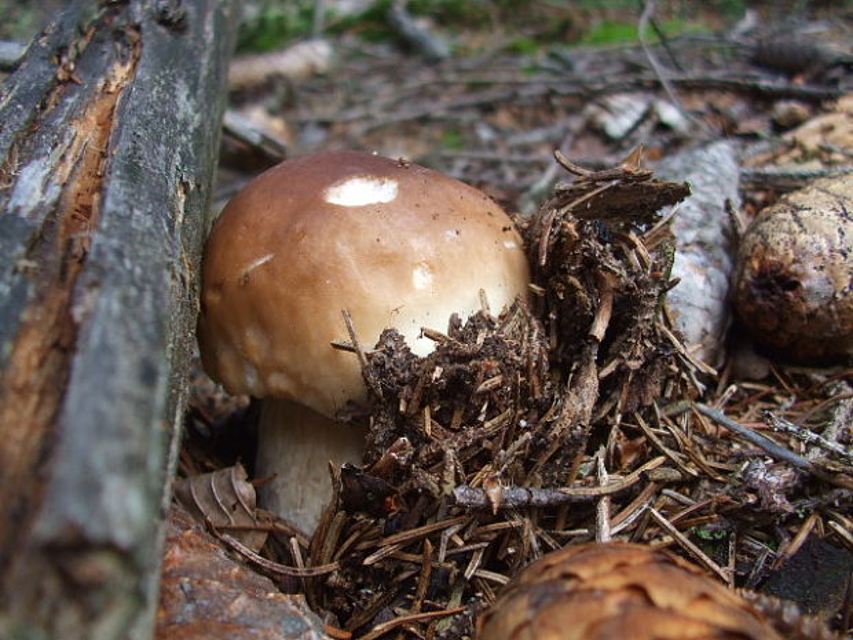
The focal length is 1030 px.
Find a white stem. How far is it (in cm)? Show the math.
Position in the image: (301, 460)
Edges: (296, 525), (306, 408)
Span in pixels = sqrt((306 - 296)**2 + (525 - 408)**2) = 117 px
True span ~ 3.0 cm
Depth = focal length * true span / span in pixels = 1030 * 3.0 / 117 = 26.4 cm
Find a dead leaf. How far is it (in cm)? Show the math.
Position in the image: (223, 503)
Edges: (187, 478), (266, 536)
Span in pixels = sqrt((266 - 187)**2 + (536 - 478)**2) = 98 px
True span ~ 2.4 cm
Depth = focal length * true span / span in pixels = 1030 * 2.4 / 98 = 25.2 cm
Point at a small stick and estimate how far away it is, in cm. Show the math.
Position in the image: (549, 494)
Edges: (456, 503), (665, 459)
Span in pixels = sqrt((665 - 456)**2 + (503 - 459)**2) = 214 px
True span ~ 4.7 cm
Depth = focal length * true span / span in pixels = 1030 * 4.7 / 214 = 22.6 cm
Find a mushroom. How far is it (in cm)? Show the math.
Position in the image: (330, 273)
Edges: (256, 474), (432, 171)
Span in pixels = sqrt((432 - 256)**2 + (474 - 171)**2) = 350 px
True span ~ 8.2 cm
Depth = focal length * true span / span in pixels = 1030 * 8.2 / 350 = 24.1 cm
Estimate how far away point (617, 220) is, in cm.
26.0
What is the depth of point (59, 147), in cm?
22.5
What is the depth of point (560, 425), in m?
0.233
